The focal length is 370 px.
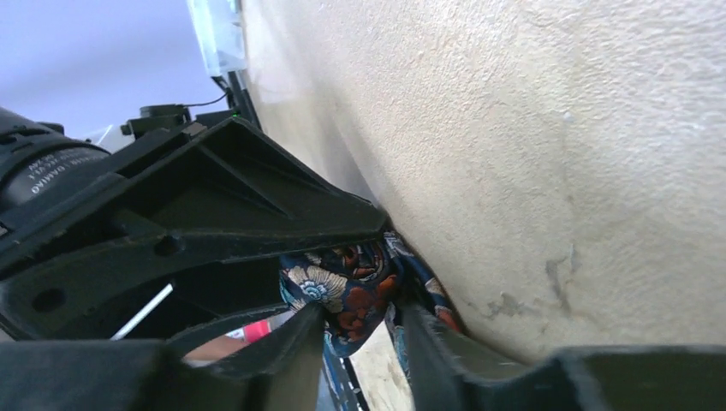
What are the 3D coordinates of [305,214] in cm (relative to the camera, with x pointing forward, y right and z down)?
(14.9, -2.6, 0.2)

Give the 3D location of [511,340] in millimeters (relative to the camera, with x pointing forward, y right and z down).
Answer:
(102, 39, 36)

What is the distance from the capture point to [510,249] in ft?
0.307

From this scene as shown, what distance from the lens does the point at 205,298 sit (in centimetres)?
16.5

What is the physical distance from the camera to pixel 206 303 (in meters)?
0.163

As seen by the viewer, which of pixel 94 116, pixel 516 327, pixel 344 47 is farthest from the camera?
pixel 94 116

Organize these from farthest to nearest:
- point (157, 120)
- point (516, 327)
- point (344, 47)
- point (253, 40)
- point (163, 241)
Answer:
point (157, 120) > point (253, 40) > point (344, 47) > point (163, 241) > point (516, 327)

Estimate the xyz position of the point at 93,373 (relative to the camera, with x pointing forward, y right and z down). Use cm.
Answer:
(3.3, -2.5, 1.5)

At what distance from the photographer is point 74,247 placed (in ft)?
0.370

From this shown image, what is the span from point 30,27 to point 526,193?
79.8 centimetres

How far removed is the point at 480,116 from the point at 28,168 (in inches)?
6.74

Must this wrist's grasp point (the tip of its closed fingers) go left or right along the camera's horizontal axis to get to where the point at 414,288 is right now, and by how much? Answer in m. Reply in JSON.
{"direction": "right", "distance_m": 0.020}

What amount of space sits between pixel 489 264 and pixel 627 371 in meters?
0.070

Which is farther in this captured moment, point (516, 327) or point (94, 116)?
point (94, 116)

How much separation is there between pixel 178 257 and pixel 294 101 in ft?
0.564

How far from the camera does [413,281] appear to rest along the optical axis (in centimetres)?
14.1

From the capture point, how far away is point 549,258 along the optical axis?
0.082m

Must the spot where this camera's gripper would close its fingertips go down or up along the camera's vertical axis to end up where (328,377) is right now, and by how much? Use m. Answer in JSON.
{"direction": "down", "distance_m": 0.143}

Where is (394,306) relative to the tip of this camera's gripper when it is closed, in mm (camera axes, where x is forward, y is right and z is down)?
(4, 12, 3)

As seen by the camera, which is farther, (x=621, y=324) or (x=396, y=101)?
(x=396, y=101)

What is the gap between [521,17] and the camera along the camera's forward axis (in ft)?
0.240

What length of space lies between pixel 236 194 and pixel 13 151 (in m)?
0.093

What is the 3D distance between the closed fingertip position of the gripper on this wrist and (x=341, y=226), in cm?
3.1

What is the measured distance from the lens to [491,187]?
9.4 centimetres

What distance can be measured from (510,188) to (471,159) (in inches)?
0.59

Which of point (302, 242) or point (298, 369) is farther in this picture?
point (302, 242)

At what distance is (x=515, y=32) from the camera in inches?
2.97
